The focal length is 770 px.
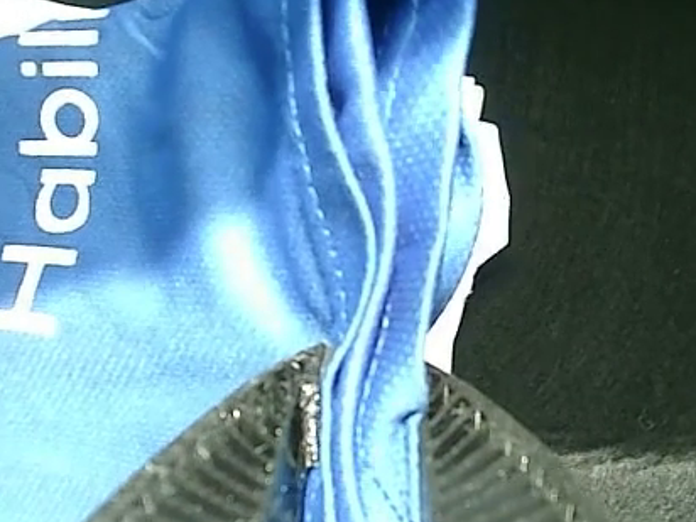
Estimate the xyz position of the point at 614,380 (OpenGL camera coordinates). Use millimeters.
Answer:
(101, -45, -288)

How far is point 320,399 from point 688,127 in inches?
9.62

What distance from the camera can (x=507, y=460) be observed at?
0.10m

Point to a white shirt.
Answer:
[494,206]

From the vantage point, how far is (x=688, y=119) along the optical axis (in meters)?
0.31

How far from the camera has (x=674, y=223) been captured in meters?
0.30

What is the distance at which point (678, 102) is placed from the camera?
0.31 meters

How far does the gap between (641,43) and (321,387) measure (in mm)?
240

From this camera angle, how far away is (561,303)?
28.6 centimetres

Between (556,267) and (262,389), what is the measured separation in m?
0.19

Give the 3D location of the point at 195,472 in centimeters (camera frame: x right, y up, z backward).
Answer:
(-2.0, -2.8, -10.2)

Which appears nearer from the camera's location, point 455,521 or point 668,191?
point 455,521

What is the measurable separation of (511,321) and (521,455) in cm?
18.0

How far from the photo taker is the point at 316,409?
123mm

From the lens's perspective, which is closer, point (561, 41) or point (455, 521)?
point (455, 521)

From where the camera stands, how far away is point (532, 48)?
289 mm

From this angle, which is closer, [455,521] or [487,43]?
[455,521]

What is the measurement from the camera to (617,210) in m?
0.30
